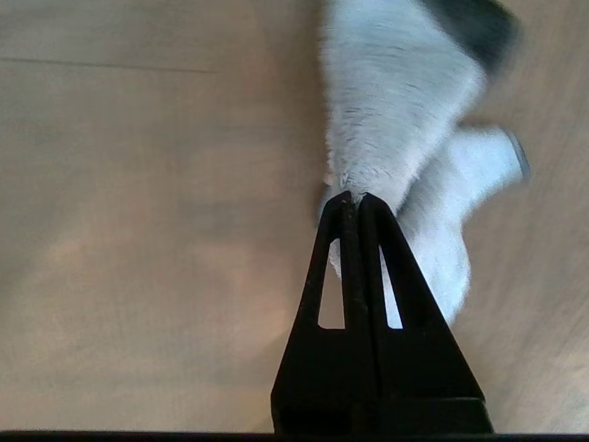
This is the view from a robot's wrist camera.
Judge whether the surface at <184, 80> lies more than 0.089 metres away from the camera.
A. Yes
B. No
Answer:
A
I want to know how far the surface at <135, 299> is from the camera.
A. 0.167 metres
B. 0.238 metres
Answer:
B
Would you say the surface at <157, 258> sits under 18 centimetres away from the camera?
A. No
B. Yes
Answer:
A
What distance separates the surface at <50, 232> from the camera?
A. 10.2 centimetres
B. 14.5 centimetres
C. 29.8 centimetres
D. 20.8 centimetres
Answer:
D
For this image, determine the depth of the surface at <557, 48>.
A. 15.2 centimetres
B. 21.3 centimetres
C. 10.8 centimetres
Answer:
B
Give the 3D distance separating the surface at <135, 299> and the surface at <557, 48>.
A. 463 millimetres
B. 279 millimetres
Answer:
B
